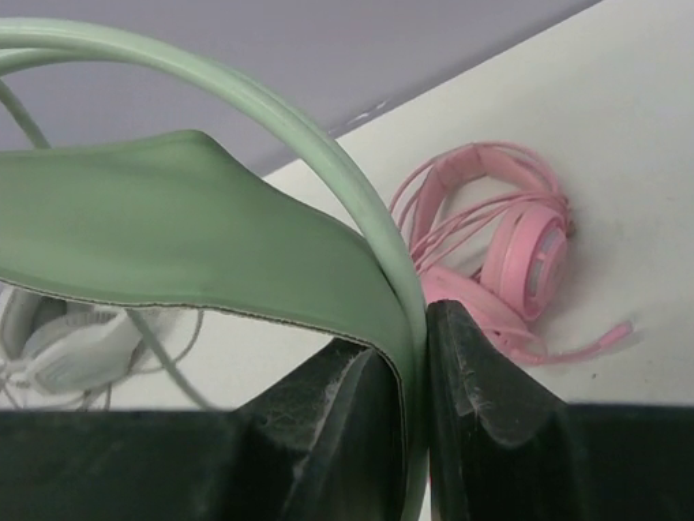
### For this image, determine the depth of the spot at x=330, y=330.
4.2 in

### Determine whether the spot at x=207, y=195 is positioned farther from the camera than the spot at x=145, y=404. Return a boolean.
False

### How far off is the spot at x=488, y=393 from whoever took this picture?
3.3 in

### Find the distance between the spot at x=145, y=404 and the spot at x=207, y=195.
25.7 in

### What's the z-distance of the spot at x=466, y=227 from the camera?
20.1 in

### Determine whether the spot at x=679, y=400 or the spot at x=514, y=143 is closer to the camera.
The spot at x=679, y=400

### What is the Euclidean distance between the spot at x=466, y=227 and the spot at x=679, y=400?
9.0 in

